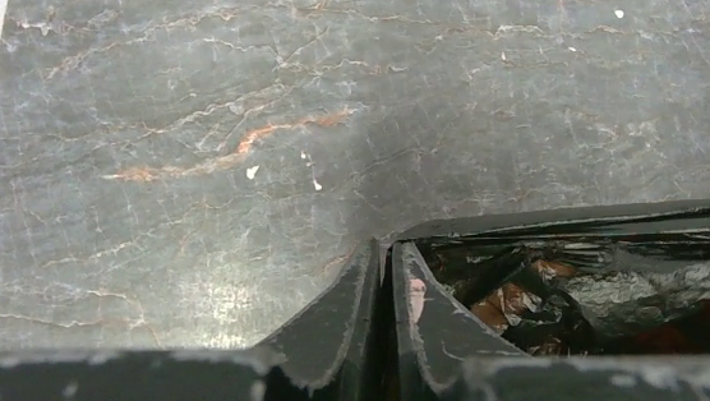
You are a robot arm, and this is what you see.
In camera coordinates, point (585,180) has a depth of 17 inches.
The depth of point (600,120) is 17 inches.
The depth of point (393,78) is 16 inches.
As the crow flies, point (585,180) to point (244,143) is 10 inches.
